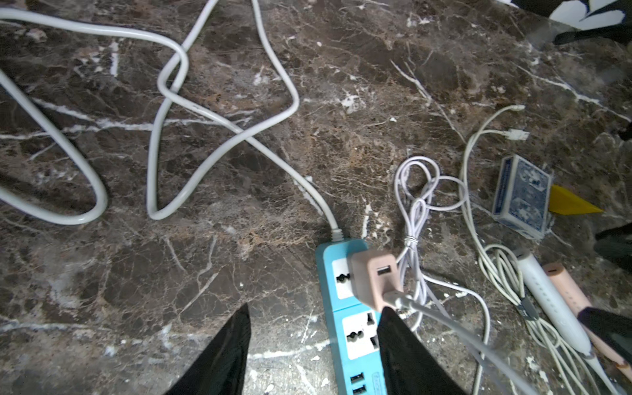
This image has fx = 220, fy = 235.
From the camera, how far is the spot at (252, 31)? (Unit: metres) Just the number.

0.275

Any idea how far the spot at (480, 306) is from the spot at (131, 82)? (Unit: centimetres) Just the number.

46.7

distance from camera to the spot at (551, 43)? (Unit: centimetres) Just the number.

40.2

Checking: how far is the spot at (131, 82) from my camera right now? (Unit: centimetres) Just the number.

23.3

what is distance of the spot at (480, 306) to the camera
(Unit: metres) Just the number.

0.273

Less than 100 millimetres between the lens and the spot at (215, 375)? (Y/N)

Y.

